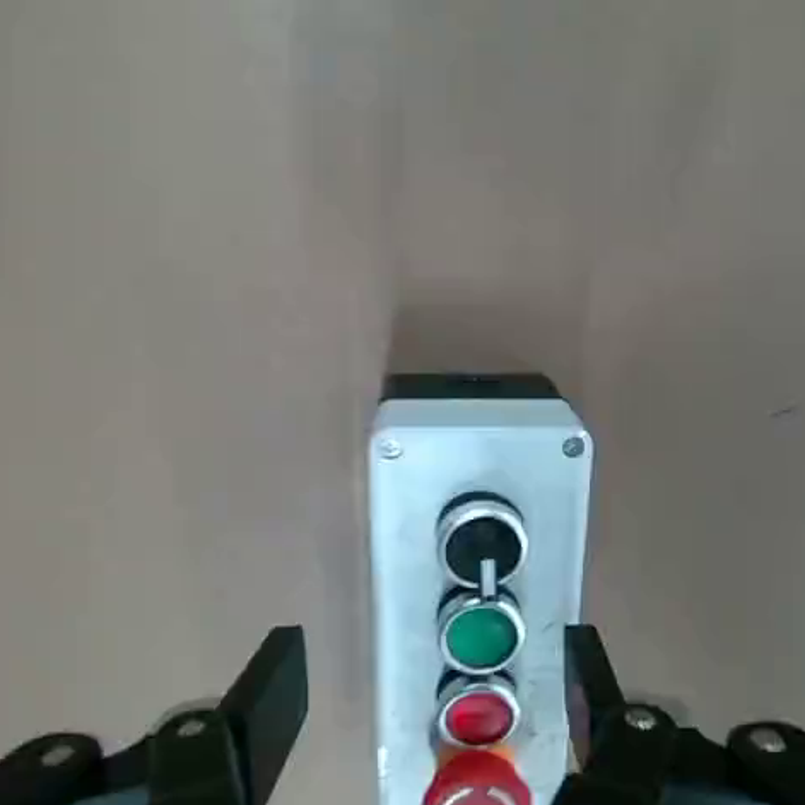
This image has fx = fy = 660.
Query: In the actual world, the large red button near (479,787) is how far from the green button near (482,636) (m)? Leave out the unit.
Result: 0.052
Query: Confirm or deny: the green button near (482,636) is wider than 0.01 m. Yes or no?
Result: Yes
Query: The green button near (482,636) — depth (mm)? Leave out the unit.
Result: 213
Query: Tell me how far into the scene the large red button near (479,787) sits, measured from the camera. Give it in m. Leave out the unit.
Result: 0.218
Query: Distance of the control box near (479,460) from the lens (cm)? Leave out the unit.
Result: 20.6
